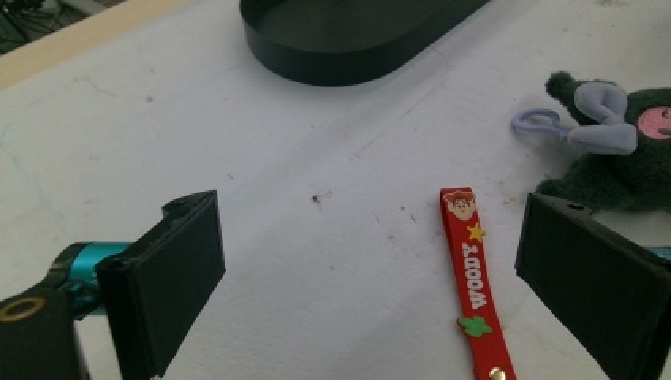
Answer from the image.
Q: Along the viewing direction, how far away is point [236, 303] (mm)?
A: 177 millimetres
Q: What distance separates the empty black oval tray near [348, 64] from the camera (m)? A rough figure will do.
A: 0.24 metres
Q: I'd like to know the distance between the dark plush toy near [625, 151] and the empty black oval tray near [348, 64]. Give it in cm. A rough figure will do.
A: 17 centimetres
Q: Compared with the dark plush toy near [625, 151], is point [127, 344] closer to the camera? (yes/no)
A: yes
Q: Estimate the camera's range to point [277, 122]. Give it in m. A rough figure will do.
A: 0.24 metres
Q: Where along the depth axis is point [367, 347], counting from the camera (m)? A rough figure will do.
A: 0.16 metres
